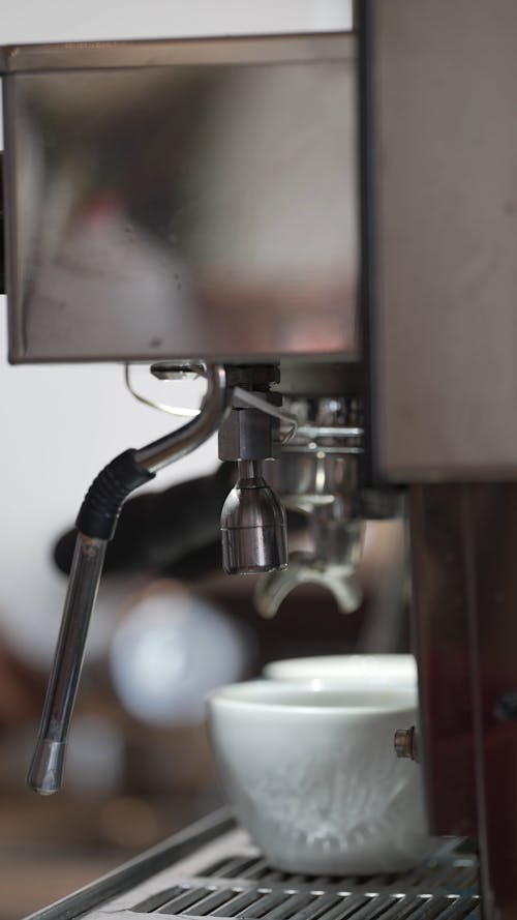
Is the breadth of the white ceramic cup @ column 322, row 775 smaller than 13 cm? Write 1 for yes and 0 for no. 1
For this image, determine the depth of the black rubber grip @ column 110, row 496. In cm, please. About 70.6 cm.
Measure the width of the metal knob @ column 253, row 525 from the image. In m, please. 0.025 m or so.
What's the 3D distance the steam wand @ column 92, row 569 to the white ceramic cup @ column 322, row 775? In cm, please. Roughly 20.8 cm in a straight line.
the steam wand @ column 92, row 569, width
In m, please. 0.011 m or so.
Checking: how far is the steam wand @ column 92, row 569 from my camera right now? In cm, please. I'd say 71.4 cm.
